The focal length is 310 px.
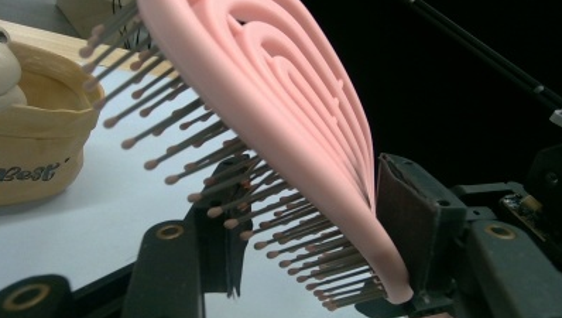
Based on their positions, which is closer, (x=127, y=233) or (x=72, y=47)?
(x=127, y=233)

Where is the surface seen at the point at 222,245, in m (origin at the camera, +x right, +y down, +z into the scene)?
(-0.015, 0.023, 0.080)

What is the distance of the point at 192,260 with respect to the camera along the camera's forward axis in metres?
0.06

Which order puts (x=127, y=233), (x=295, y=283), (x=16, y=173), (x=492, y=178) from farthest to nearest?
(x=492, y=178)
(x=295, y=283)
(x=127, y=233)
(x=16, y=173)

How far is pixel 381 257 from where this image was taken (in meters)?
0.09

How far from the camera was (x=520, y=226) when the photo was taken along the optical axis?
162 mm

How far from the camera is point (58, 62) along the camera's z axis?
0.20m

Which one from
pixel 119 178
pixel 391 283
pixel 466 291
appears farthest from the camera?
pixel 119 178

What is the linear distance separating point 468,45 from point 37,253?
1118 mm

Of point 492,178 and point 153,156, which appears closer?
point 153,156

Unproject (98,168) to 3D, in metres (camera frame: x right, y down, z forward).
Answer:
(-0.150, 0.008, 0.251)

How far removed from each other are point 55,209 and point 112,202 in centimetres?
3.7

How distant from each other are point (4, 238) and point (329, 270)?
0.624ft

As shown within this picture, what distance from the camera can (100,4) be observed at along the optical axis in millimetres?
1466

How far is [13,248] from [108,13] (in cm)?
159.9

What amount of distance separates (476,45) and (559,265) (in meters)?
0.99

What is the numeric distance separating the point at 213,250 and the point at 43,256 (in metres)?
0.16

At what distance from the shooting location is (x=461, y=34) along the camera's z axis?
94.6cm

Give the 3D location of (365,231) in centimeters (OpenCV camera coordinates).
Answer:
(2.1, 1.8, 7.7)

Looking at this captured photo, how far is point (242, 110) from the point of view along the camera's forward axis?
0.157 ft

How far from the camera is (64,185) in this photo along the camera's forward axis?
0.676 feet

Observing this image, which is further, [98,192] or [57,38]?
[57,38]

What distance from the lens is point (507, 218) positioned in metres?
0.17
